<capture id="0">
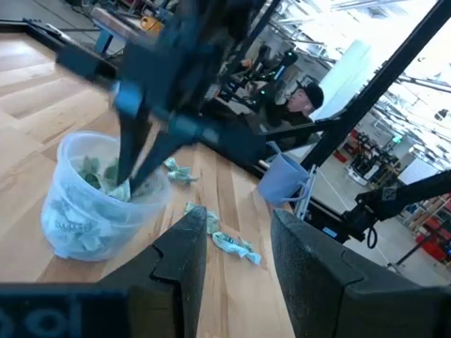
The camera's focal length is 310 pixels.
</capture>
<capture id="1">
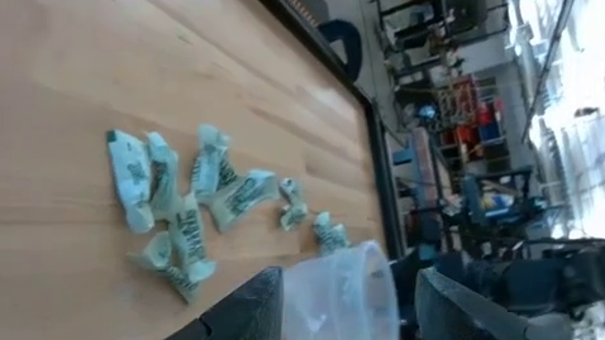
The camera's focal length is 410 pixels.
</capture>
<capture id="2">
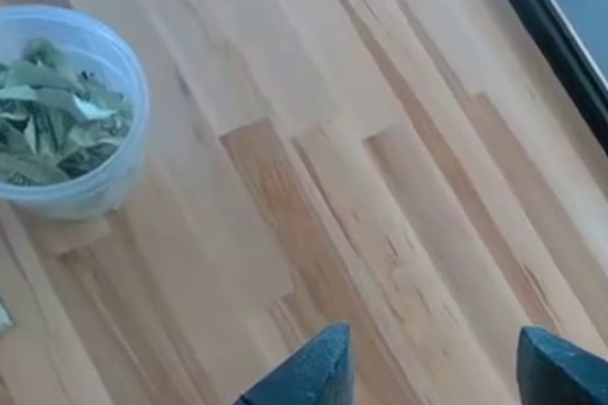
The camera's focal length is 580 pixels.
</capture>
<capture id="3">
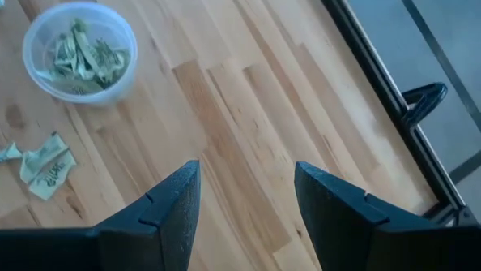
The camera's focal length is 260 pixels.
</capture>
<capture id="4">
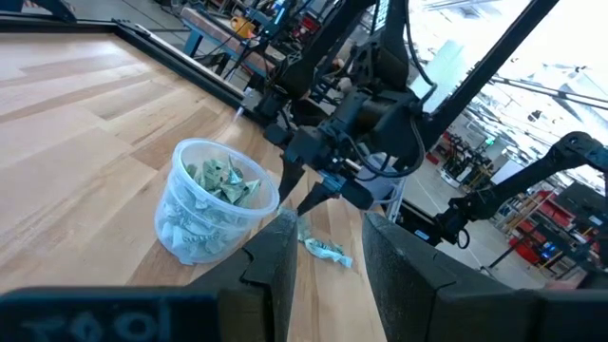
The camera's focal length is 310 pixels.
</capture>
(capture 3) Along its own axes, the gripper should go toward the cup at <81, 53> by 167 mm left and 30 mm up.
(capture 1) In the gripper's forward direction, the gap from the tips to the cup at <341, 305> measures 184 mm.
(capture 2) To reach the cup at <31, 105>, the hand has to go left.
